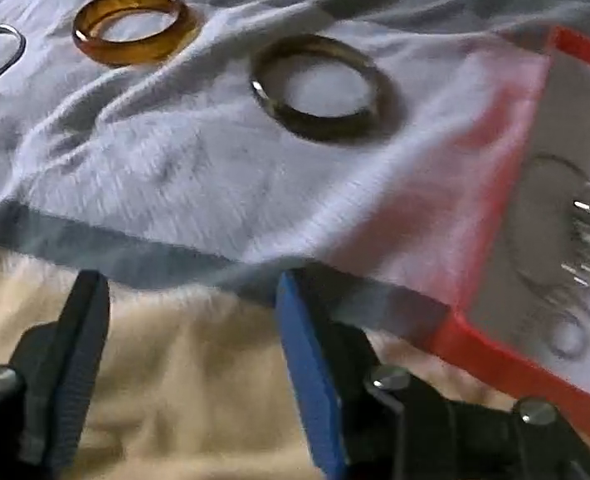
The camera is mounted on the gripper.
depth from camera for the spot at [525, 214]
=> It's roughly 23.8 centimeters from the lens.
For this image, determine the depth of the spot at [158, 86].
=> Maybe 25.9 centimeters.
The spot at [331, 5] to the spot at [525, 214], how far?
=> It's about 18.0 centimeters.
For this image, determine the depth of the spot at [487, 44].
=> It's roughly 29.5 centimeters from the lens.
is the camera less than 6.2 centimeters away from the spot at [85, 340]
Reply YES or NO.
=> NO
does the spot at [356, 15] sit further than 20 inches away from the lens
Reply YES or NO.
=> NO
